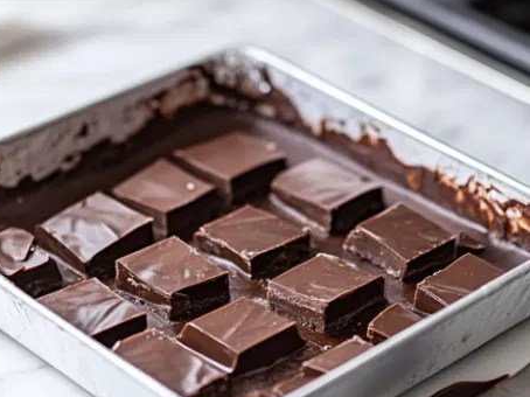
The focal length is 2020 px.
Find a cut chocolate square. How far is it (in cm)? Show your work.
Pixel: (242, 336)
Edges: (180, 334), (304, 342)
Apparent size = √((304 − 180)² + (342 − 334)²) = 124 px
True size ≈ 4.6 cm
Depth = focal length × true size ÷ apparent size = 2020 × 4.6 ÷ 124 = 74.9 cm
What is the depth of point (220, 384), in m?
0.727
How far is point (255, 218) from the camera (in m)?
0.834
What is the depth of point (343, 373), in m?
0.698
